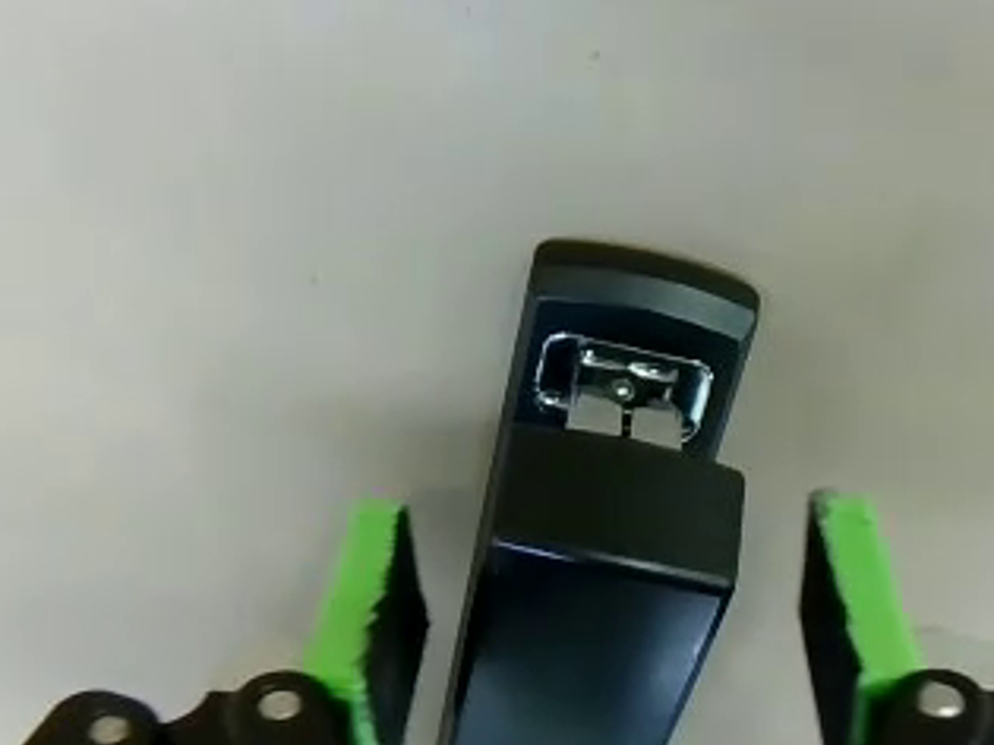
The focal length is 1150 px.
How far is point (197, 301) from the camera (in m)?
0.171
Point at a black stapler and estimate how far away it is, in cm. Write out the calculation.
Position in the image: (594, 677)
Opposite edges: (474, 567), (725, 614)
Size in pixels = sqrt((725 - 474)^2 + (614 - 567)^2) = 255 px
Real size: about 2.8 cm
Distance from the camera = focal length * real size / size in pixels = 1150 * 2.8 / 255 = 12.6 cm
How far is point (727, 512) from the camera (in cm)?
12.5
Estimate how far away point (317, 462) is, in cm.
18.1
